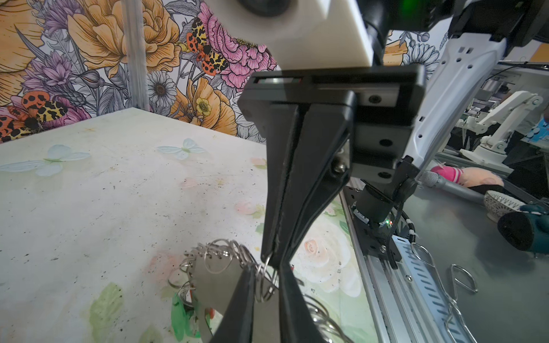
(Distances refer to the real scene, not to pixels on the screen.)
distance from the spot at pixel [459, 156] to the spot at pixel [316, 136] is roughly 1.358m
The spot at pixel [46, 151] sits 0.387m from the camera.
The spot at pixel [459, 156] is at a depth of 1.020m.
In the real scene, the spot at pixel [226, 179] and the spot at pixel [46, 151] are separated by 0.359m, point to point.
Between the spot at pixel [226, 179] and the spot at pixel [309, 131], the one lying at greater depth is the spot at pixel [226, 179].
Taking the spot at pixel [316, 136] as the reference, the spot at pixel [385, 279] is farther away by 0.217m.
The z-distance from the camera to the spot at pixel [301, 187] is 0.095m.
